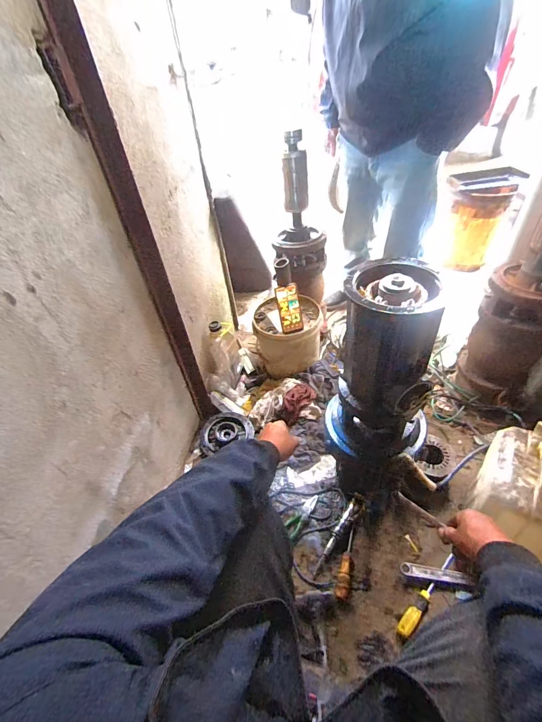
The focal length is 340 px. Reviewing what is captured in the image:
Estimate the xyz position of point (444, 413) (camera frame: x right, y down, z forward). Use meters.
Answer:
(0.597, 0.179, 1.153)

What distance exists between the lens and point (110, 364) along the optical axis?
73.2 cm

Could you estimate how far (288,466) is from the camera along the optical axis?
1096 mm

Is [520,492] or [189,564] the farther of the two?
[520,492]

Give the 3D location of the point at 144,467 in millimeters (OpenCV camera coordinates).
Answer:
(-335, 284, 889)

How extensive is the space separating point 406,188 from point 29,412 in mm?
1137

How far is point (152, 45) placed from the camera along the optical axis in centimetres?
79.4

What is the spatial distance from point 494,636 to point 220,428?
89.0 cm

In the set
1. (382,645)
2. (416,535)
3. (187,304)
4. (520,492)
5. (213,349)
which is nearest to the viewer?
(520,492)

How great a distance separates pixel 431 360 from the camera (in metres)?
1.280

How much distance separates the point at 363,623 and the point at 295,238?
3.916ft

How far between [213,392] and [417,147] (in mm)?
998

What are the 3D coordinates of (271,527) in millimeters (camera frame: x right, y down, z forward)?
(1, 279, 562)

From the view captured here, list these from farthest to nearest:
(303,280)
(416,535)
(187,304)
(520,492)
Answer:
(303,280)
(187,304)
(416,535)
(520,492)

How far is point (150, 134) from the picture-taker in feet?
2.663

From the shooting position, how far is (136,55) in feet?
2.424

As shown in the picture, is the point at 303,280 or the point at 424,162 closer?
the point at 424,162

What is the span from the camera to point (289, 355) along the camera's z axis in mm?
1186

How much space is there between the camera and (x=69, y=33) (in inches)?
21.19

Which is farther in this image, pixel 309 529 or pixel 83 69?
pixel 309 529

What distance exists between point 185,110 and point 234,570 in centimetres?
114.5

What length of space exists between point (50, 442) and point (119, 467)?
8.64 inches

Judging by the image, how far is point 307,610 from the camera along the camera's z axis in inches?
29.57
